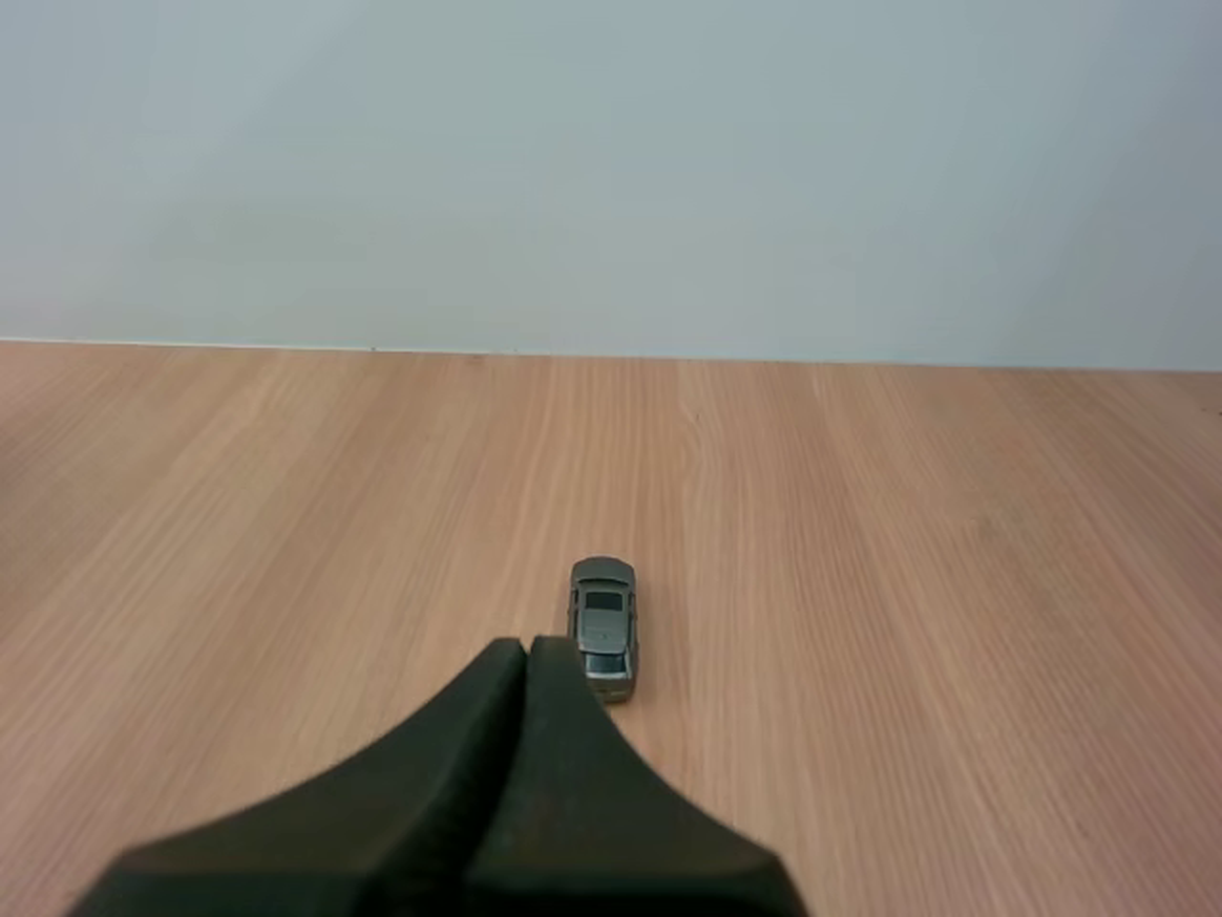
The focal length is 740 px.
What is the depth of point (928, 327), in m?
0.470
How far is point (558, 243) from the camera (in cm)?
44.8
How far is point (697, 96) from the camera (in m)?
0.398
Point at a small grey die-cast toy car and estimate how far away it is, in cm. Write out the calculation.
Position in the image: (600, 591)
Opposite edges: (569, 631), (636, 627)
Size in the image = √((636 − 569)² + (631 − 627)²) = 67 px
Actual size ≈ 2.4 cm
Depth = focal length × actual size ÷ size in the image = 740 × 2.4 ÷ 67 = 26.5 cm
